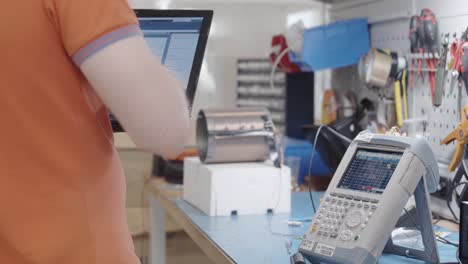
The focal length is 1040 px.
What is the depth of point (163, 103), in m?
1.982
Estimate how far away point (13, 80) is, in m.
1.978
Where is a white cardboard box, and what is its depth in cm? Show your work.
Location: (237, 188)
Opposite edges: (184, 184), (290, 192)
Size in the image = sqrt((290 - 184)**2 + (192 - 184)**2) = 106 px
Physical size ~ 32.0 cm
Depth = focal length * physical size / size in the image = 1040 * 32.0 / 106 = 314.0 cm
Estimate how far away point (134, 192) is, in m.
4.246
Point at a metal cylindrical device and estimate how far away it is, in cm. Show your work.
Location: (236, 136)
Opposite edges: (197, 134), (276, 138)
Size in the image = sqrt((276 - 197)**2 + (138 - 134)**2) = 79 px
Physical size ~ 24.8 cm
Depth = focal length * physical size / size in the image = 1040 * 24.8 / 79 = 326.5 cm
